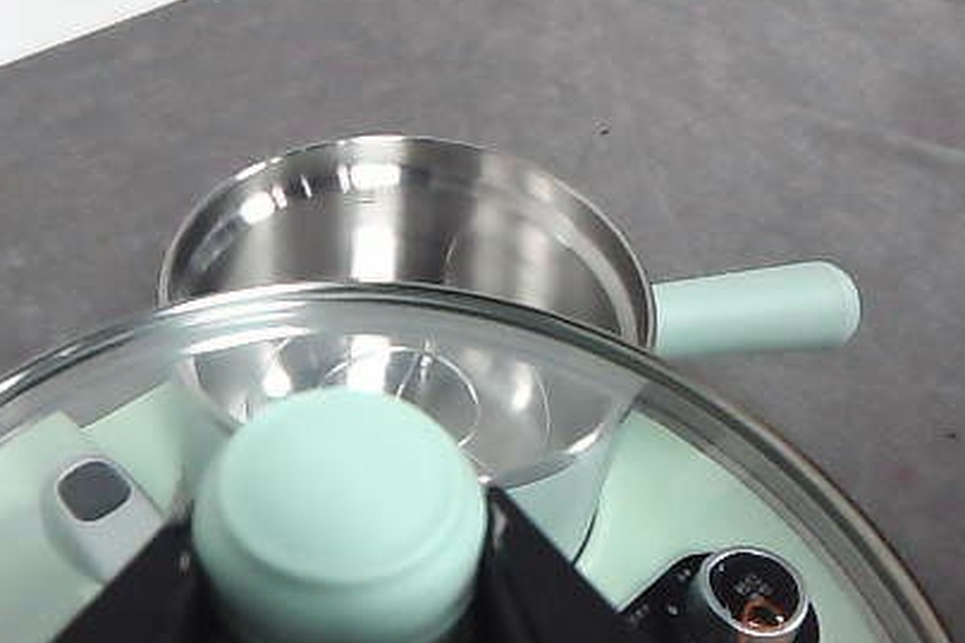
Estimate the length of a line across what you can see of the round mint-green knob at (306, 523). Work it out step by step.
Actual size ≈ 2.8 cm
Edges: (194, 498), (476, 561)
Size in pixels = sqrt((476 - 194)^2 + (561 - 498)^2) = 289 px
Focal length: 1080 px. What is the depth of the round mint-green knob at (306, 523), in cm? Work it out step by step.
Distance from the camera = focal length * actual size / size in pixels = 1080 * 2.8 / 289 = 10.5 cm
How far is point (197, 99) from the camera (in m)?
0.66
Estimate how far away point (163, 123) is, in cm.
64.2
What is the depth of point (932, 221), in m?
0.59
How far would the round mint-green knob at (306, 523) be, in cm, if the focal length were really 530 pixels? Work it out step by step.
Distance from the camera = focal length * actual size / size in pixels = 530 * 2.8 / 289 = 5.1 cm
